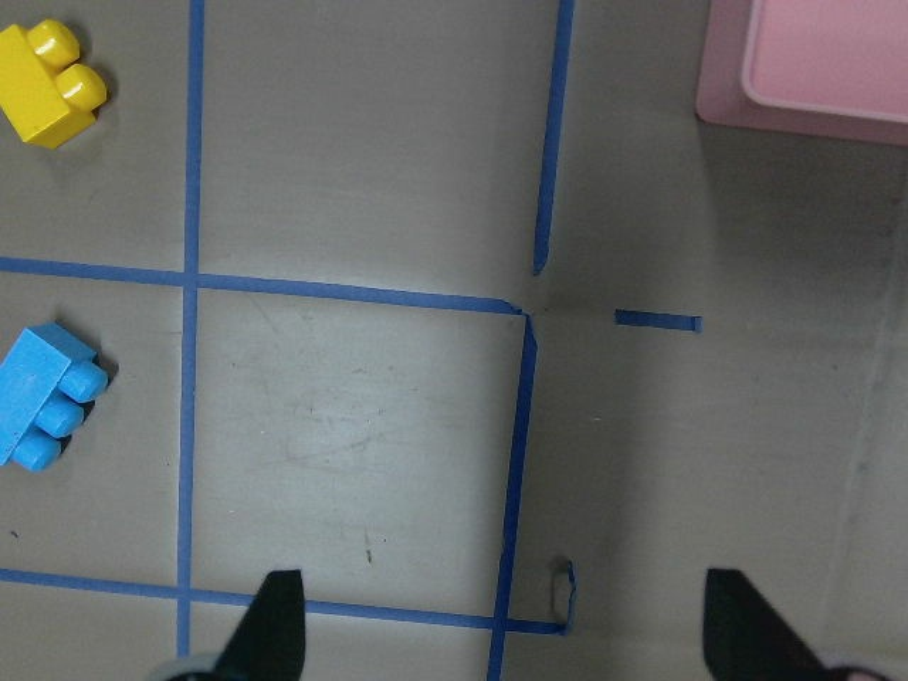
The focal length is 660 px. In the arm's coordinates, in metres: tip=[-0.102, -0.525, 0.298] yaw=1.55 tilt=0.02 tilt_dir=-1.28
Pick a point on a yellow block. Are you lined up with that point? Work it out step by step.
Yellow block: at (48, 100)
Going straight down, the gripper lands at: (487, 372)
Error right in the picture ≈ -0.274 m
Error up in the picture ≈ 0.183 m
Picture right, in the arm's axes = (cos(yaw), sin(yaw)) = (cos(1.55), sin(1.55)) = (0.021, 1.000)
Picture up, in the arm's axes = (-sin(yaw), cos(yaw)) = (-1.000, 0.021)
Move = error right · picture right + error up · picture up = -0.274 · (0.021, 1.000) + 0.183 · (-1.000, 0.021) = (-0.189, -0.270) m
Goal = tip + move = (-0.102, -0.525) + (-0.189, -0.270) = (-0.291, -0.795) m
Length of the move = √((-0.189)² + (-0.270)²) = 0.330 m
Lined up (within 0.02 m)? 0.330 ≥ 0.02, so no
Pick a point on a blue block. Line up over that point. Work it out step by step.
Blue block: at (51, 375)
Going straight down, the gripper lands at: (487, 372)
Error right in the picture ≈ -0.293 m
Error up in the picture ≈ 0.008 m
Picture right, in the arm's axes = (cos(yaw), sin(yaw)) = (cos(1.55), sin(1.55)) = (0.021, 1.000)
Picture up, in the arm's axes = (-sin(yaw), cos(yaw)) = (-1.000, 0.021)
Move = error right · picture right + error up · picture up = -0.293 · (0.021, 1.000) + 0.008 · (-1.000, 0.021) = (-0.014, -0.293) m
Goal = tip + move = (-0.102, -0.525) + (-0.014, -0.293) = (-0.116, -0.818) m
Length of the move = √((-0.014)² + (-0.293)²) = 0.293 m
Already lined up (within 0.02 m)? 0.293 ≥ 0.02, so no
